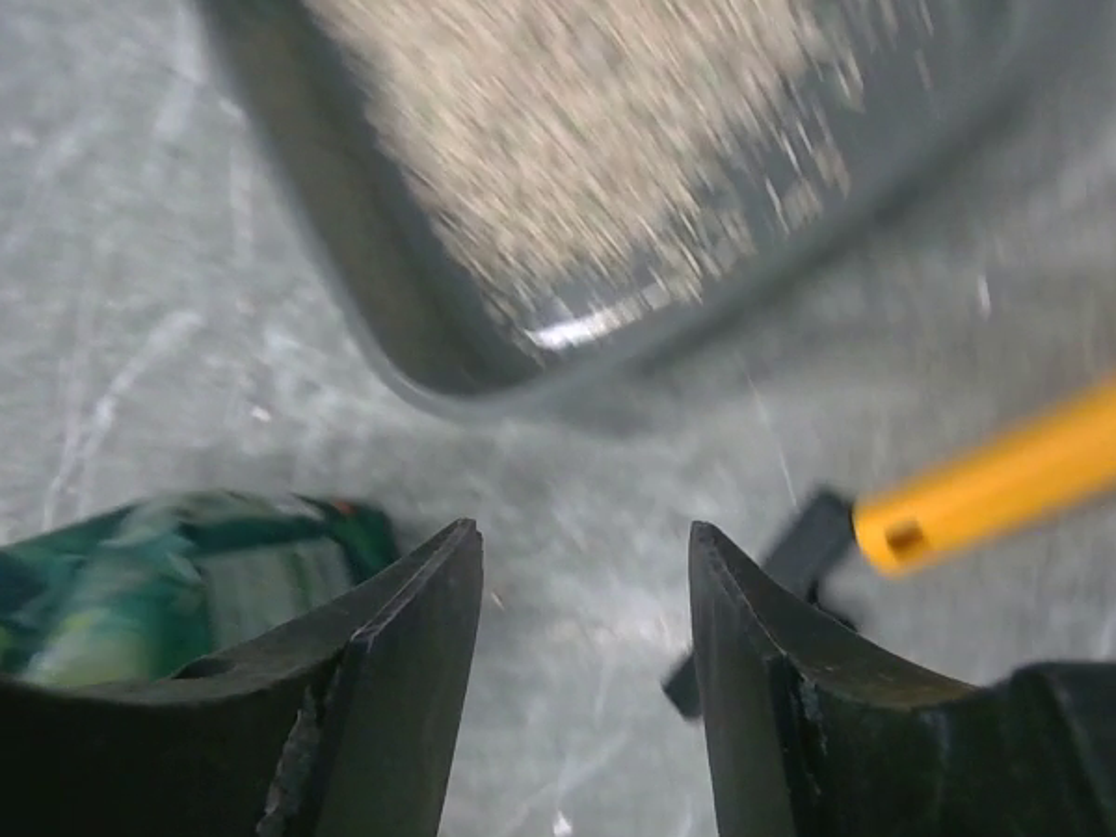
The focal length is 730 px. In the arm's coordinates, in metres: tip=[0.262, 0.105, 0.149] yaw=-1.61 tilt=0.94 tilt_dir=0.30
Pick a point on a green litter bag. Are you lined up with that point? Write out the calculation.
Green litter bag: pixel (155, 584)
Going straight down, the gripper lands at: (751, 489)
Error right in the picture ≈ -0.169 m
Error up in the picture ≈ -0.030 m
Picture right, in the arm's axes = (cos(yaw), sin(yaw)) = (cos(-1.61), sin(-1.61)) = (-0.039, -0.999)
Picture up, in the arm's axes = (-sin(yaw), cos(yaw)) = (0.999, -0.039)
Move = error right * picture right + error up * picture up = -0.169 * (-0.039, -0.999) + (-0.030) * (0.999, -0.039) = (-0.023, 0.170) m
New position = tip + move = (0.262, 0.105) + (-0.023, 0.170) = (0.239, 0.275) m
Length of the move = sqrt((-0.023)^2 + 0.170^2) = 0.172 m
Lined up (within 0.02 m)? 0.172 >= 0.02, so no
